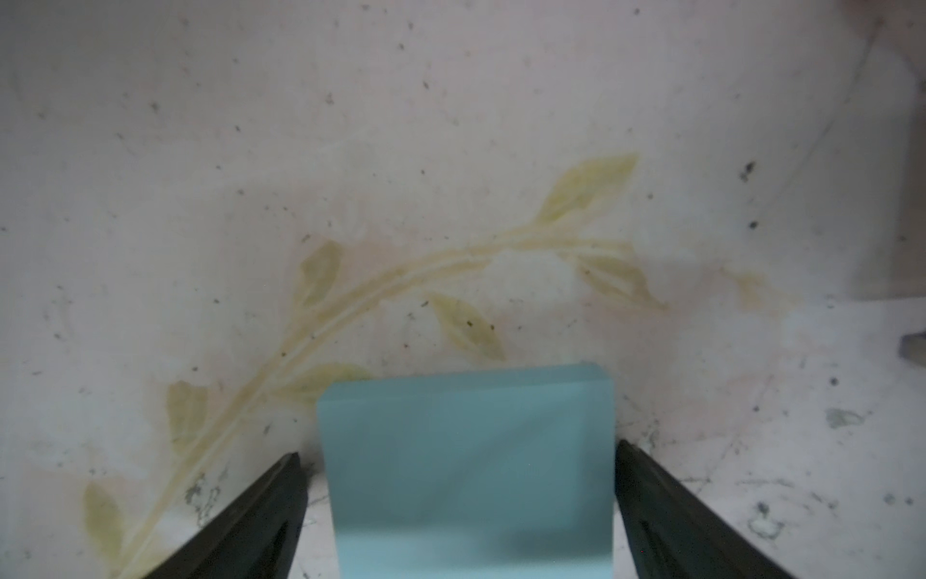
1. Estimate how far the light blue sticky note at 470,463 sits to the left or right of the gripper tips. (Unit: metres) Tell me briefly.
About 0.003m right.
